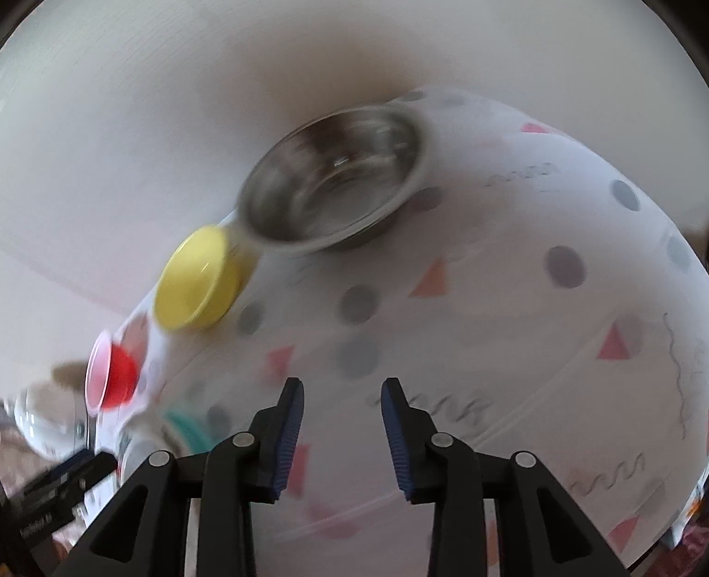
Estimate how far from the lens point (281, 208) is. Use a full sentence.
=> Point (281, 208) has a depth from the camera of 26.2 cm.
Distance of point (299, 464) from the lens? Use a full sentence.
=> From where the picture was taken, point (299, 464) is about 17.5 cm away.
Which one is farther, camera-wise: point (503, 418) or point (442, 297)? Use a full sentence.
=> Of the pair point (503, 418) and point (442, 297), the one farther out is point (442, 297).
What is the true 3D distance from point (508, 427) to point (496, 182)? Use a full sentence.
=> The real-world distance between point (508, 427) and point (496, 182) is approximately 17.9 cm.
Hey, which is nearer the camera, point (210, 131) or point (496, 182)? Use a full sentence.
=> From the camera's viewpoint, the closer of point (210, 131) and point (496, 182) is point (496, 182).
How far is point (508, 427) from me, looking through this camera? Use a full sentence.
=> The depth at point (508, 427) is 12.9 cm.
